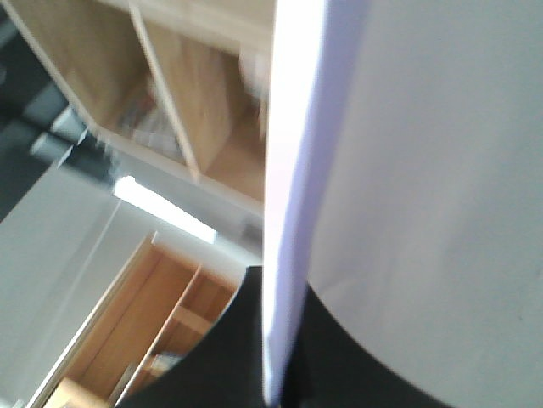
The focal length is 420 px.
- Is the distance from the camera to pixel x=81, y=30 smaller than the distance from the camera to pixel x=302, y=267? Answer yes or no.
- no
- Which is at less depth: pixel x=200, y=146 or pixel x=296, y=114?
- pixel x=296, y=114
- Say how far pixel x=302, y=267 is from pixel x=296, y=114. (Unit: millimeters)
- 43 mm
